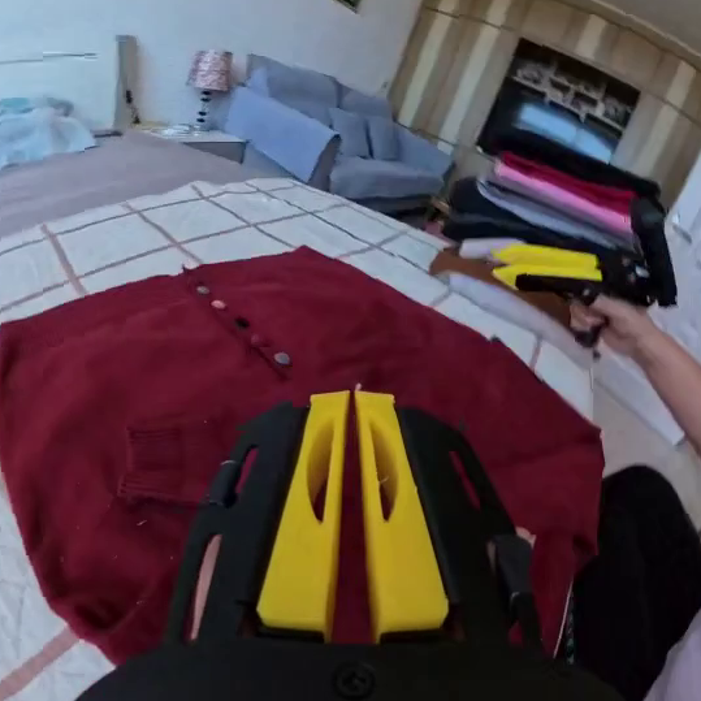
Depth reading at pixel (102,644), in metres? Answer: 0.134 meters.
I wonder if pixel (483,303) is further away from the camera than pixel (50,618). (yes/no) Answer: Yes.
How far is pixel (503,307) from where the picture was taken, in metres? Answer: 0.713 meters.
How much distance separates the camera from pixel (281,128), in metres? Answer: 1.949 meters.
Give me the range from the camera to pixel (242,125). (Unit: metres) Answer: 2.092 meters.
